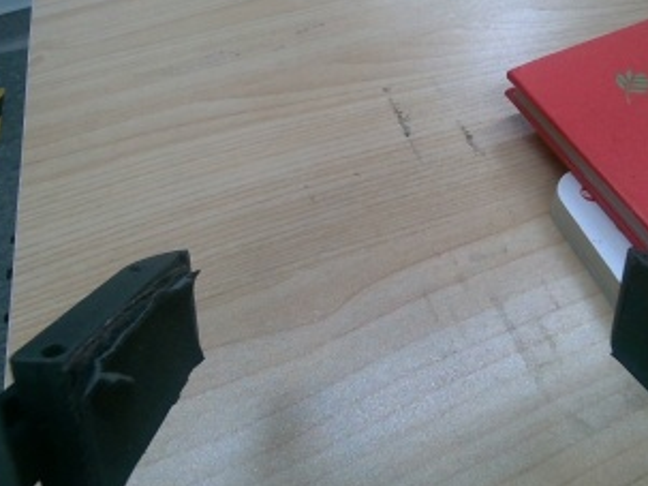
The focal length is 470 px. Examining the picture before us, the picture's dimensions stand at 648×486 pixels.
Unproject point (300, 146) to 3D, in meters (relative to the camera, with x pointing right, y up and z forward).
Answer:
(-0.009, 0.037, 0.181)

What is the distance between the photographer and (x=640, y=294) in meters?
0.081

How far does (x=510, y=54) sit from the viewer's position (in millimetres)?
194

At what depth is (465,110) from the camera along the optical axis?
180 mm

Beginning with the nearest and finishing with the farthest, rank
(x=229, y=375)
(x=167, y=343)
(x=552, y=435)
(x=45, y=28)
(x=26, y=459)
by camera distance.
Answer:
(x=26, y=459)
(x=167, y=343)
(x=552, y=435)
(x=229, y=375)
(x=45, y=28)

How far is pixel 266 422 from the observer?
0.128 metres

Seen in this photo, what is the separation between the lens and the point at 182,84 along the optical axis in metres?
0.211

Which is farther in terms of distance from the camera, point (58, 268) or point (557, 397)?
point (58, 268)

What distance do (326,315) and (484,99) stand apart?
109mm

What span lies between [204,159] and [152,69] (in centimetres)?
6.8

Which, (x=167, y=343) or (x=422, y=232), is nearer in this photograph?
(x=167, y=343)

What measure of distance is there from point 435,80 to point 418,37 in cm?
3.1

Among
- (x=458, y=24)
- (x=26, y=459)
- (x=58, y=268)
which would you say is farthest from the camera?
(x=458, y=24)

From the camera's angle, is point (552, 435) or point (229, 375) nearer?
point (552, 435)

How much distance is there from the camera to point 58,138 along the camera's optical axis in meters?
0.203

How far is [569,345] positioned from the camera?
127 mm

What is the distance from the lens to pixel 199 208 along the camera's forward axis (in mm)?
171

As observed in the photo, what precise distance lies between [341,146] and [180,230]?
0.067 meters

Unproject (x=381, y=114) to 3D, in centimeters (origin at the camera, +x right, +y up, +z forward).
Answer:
(2.3, 5.1, 18.5)

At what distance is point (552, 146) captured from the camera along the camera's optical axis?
150mm

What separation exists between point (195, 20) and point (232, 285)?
15.5cm

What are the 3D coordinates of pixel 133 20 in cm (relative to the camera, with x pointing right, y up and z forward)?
(-9.7, 11.4, 24.4)

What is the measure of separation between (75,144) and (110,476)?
16.9cm
